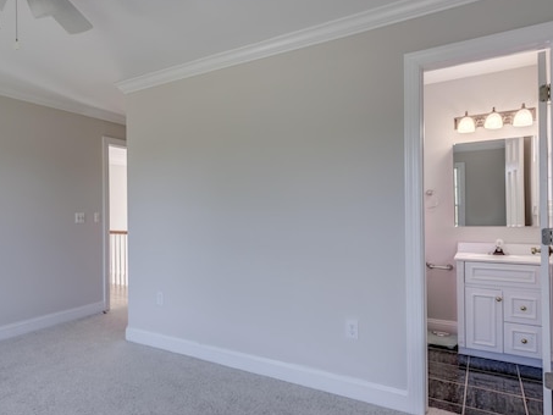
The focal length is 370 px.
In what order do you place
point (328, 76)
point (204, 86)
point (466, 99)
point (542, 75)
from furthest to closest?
point (466, 99), point (204, 86), point (328, 76), point (542, 75)

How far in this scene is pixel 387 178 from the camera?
2260 mm

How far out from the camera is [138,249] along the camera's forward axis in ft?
10.7

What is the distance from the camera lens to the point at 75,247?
3.96 meters

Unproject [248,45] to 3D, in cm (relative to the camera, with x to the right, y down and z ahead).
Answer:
(-21, -114, 263)

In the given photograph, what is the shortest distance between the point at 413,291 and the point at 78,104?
3736mm

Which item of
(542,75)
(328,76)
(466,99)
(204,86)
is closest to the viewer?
(542,75)

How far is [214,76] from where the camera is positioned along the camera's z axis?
2890 millimetres

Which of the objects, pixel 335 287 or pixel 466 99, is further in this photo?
pixel 466 99

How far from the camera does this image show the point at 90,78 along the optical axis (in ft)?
10.4

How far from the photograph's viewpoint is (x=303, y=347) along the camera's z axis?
2525 mm

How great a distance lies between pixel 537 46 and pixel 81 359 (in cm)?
359

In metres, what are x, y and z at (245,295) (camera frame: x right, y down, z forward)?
(-0.23, 0.66, 2.75)

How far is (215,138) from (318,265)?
1.26 metres

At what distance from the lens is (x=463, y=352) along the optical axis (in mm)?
3147

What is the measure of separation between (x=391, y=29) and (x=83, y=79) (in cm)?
256

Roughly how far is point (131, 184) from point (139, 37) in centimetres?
133

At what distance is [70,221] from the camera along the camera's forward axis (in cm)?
391

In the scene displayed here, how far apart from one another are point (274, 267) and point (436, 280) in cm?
189

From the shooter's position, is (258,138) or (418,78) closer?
(418,78)

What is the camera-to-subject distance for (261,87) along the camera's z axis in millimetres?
2684

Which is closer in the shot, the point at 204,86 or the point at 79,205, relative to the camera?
the point at 204,86

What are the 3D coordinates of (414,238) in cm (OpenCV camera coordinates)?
(78, 18, 218)
